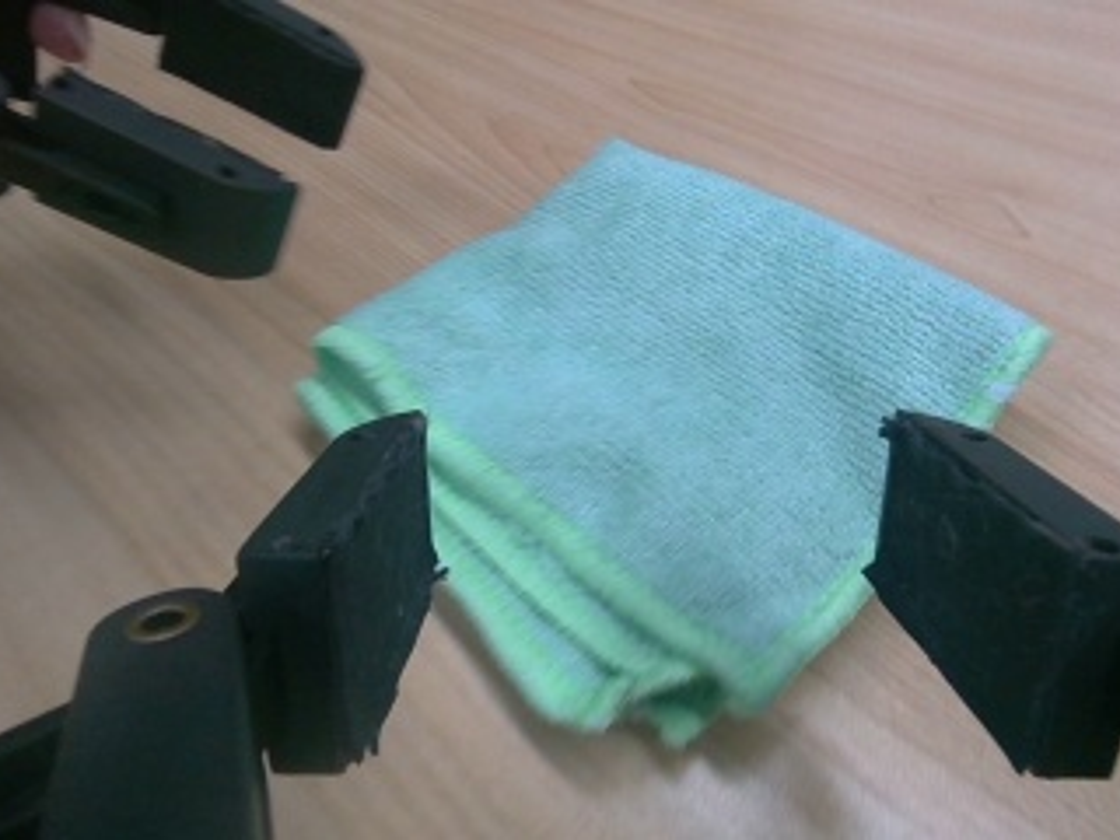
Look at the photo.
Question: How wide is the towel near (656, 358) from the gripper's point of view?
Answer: 12.2 centimeters

